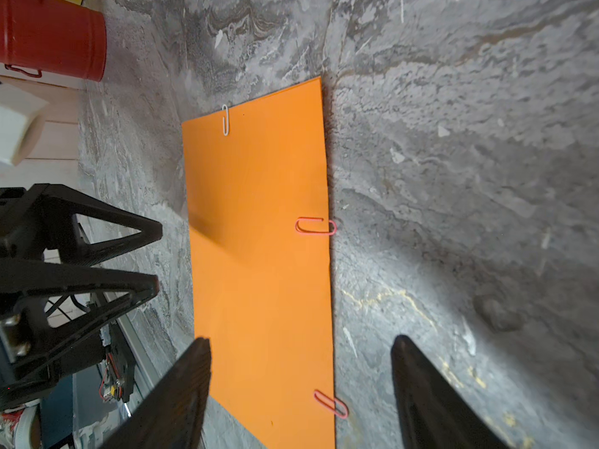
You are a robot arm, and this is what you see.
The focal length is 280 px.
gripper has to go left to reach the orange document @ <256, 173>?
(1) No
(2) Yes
2
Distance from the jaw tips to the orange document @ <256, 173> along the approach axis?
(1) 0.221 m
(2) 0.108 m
2
